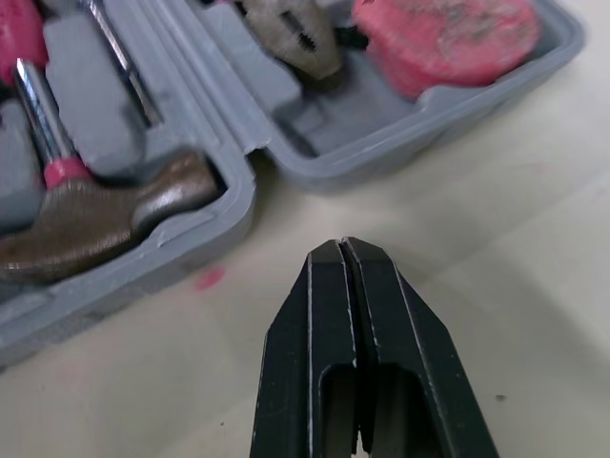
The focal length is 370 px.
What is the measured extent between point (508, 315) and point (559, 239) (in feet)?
0.109

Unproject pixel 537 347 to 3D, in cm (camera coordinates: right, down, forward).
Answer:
(6.8, 3.5, 10.7)

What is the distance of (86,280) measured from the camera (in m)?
0.088

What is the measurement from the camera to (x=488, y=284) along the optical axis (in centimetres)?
11.4

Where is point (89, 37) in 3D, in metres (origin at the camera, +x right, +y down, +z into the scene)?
(-0.073, -0.064, 0.126)

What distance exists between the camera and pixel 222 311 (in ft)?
0.347

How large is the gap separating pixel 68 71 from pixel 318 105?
0.267 feet

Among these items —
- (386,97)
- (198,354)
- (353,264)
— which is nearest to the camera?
(353,264)

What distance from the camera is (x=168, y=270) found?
0.315ft

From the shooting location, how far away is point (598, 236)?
121 mm

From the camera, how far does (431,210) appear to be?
12.1 centimetres

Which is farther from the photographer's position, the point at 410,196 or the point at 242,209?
the point at 410,196

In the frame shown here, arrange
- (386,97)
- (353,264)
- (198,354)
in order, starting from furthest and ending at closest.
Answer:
(386,97), (198,354), (353,264)

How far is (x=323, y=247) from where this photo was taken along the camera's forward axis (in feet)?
0.305

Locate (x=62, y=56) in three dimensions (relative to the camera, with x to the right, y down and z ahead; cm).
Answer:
(-7.9, -5.6, 12.1)

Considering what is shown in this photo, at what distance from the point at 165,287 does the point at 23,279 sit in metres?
0.034

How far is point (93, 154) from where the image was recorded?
0.353 feet

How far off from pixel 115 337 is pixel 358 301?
73 millimetres

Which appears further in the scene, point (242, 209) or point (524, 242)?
point (524, 242)

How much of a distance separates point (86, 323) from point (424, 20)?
135mm

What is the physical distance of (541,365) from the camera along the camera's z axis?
0.105 m

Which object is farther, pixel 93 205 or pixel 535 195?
pixel 535 195

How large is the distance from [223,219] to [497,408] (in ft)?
0.292
